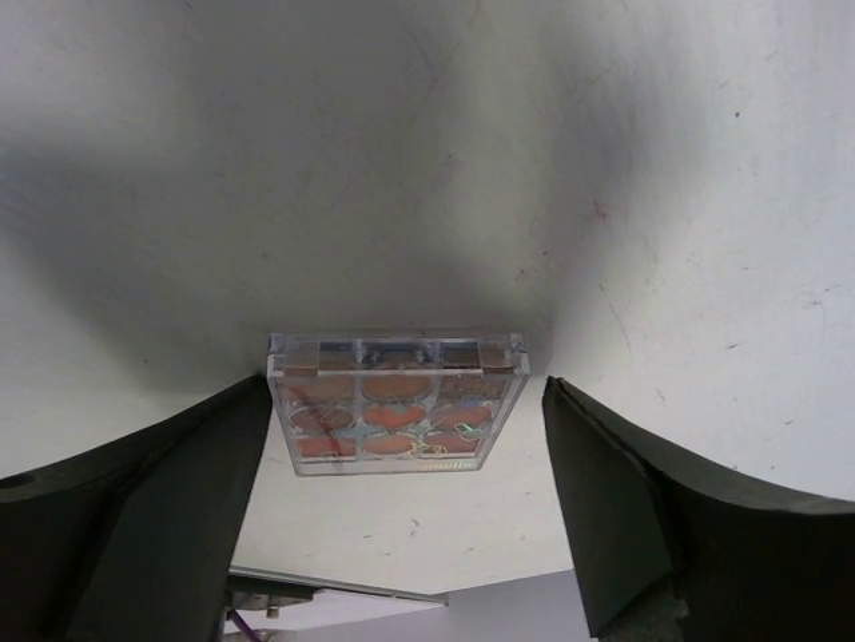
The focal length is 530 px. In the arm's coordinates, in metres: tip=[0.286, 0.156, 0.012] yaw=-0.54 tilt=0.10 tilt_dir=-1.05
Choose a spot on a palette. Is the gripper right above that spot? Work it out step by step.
Palette: pixel (366, 404)
Spot straight below the gripper: (405, 387)
Gap right in the image ≈ -0.011 m
Gap up in the image ≈ 0.001 m
Image right, in the arm's axes = (cos(yaw), sin(yaw)) = (cos(-0.54), sin(-0.54)) = (0.858, -0.514)
Image up, in the arm's axes = (-sin(yaw), cos(yaw)) = (0.514, 0.858)
Move = gap right × image right + gap up × image up = -0.011 × (0.858, -0.514) + 0.001 × (0.514, 0.858) = (-0.009, 0.007) m
New position = tip + move = (0.286, 0.156) + (-0.009, 0.007) = (0.277, 0.163) m
Distance to move = √((-0.009)² + 0.007²) = 0.011 m
Lined up (within 0.02 m)? 0.011 < 0.02, so yes
